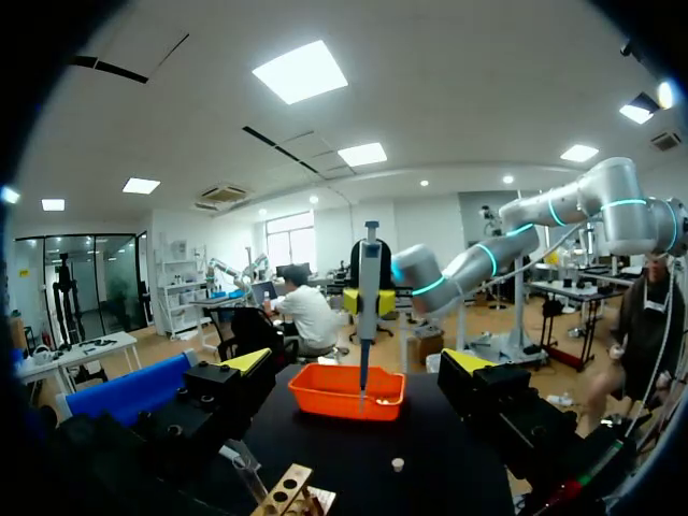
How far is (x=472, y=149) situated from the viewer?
277.0 centimetres

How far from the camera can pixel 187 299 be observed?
365.6 centimetres

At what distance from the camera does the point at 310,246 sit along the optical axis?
573.1 centimetres

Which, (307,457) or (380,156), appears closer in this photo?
(307,457)

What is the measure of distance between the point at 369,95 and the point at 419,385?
87.11 inches

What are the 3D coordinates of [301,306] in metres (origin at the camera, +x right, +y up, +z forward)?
(-0.456, -0.325, 1.896)

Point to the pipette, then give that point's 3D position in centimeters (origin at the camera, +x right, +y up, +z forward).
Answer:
(368, 294), at (1.6, -3.1, 27.9)

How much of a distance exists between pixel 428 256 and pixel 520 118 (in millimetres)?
2731

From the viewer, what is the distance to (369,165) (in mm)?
3417

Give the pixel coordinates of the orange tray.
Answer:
[346, 395]

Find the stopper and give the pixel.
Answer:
[398,466]

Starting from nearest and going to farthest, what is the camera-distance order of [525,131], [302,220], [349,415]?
1. [349,415]
2. [525,131]
3. [302,220]

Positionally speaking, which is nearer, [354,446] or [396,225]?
[354,446]

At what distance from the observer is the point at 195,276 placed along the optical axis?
4035 millimetres

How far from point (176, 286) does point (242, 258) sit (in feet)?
7.67

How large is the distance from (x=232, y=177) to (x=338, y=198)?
2.40 m

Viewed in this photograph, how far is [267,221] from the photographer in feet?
19.51

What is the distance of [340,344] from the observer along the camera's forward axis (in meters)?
3.05

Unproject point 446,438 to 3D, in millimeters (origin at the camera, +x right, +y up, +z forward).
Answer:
(200, -371, 368)

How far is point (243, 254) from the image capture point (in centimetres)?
563.8
